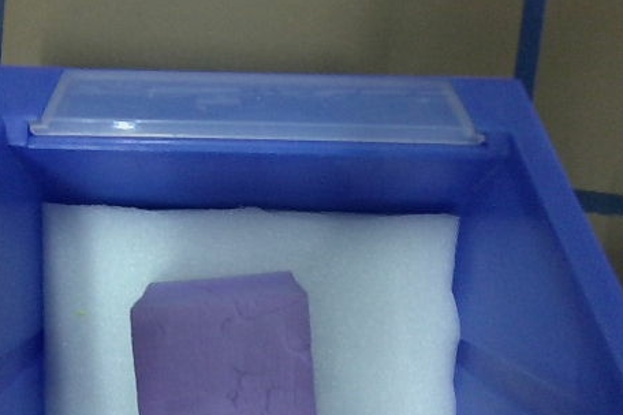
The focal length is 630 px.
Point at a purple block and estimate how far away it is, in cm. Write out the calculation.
Pixel: (223, 359)
Opposite edges: (139, 389), (312, 374)
Size in the image = √((312 - 139)² + (389 - 374)²) = 174 px
Physical size ≈ 5.4 cm
Distance = focal length × physical size / size in the image = 630 × 5.4 / 174 = 19.6 cm
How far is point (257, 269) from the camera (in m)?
0.25
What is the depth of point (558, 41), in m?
0.28
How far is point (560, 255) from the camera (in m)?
0.19
